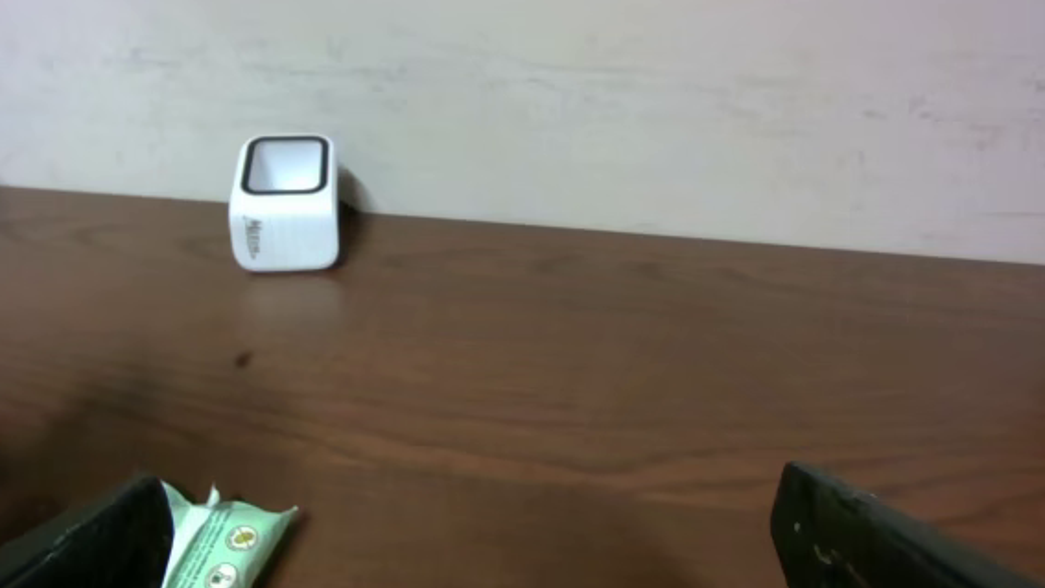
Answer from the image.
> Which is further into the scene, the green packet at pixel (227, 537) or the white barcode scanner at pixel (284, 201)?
the white barcode scanner
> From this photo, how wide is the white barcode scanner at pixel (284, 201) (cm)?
8.8cm
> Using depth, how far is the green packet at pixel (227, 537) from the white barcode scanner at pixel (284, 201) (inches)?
11.8in
